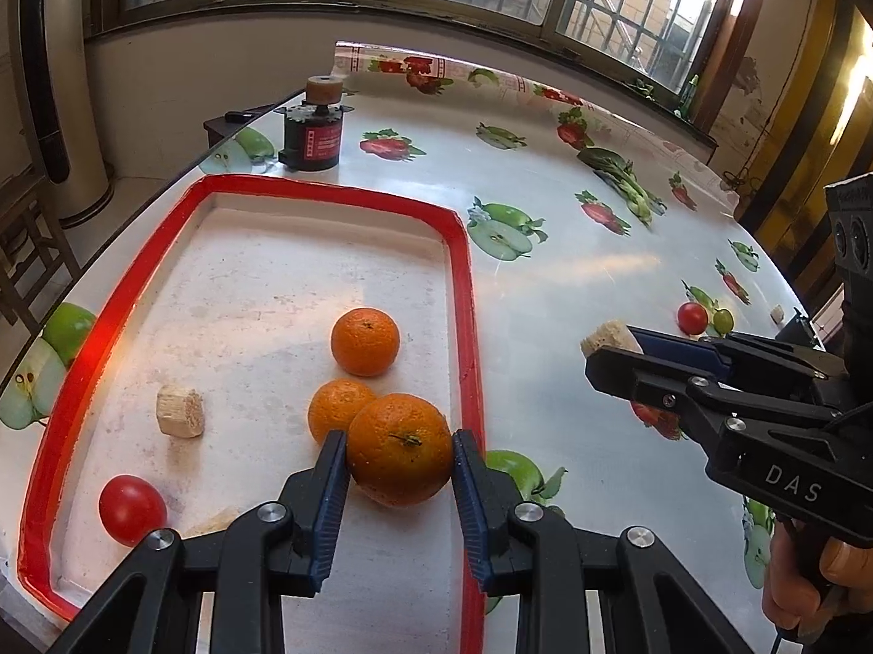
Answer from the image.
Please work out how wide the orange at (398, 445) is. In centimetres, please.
About 3.2 centimetres.
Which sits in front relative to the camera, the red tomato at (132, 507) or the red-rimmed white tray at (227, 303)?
The red tomato.
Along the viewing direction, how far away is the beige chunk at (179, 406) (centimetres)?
About 15.1 centimetres.
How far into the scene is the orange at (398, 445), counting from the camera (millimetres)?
About 105 millimetres.
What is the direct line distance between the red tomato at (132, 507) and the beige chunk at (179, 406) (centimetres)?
About 5.2 centimetres.
